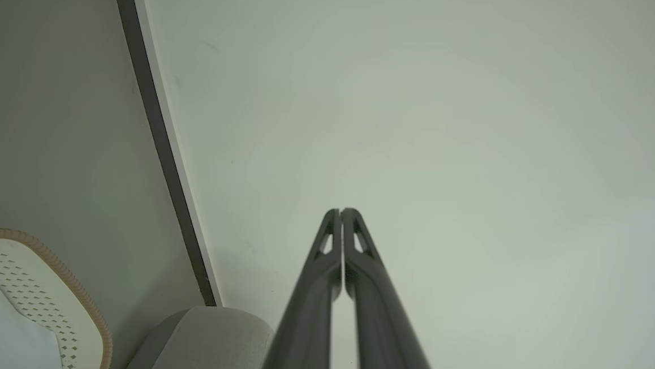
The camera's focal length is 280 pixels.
Please verify whether the lens is less than 1000 millimetres from the bare wall at [453, 121].

Yes

Tell which is farther away: the spot at pixel [352, 120] or the spot at pixel [347, 17]. Reply in plain English.

That's the spot at pixel [352, 120].

between the spot at pixel [76, 183] and the spot at pixel [222, 131] which is further from camera
Reply in plain English.

My answer is the spot at pixel [222, 131].

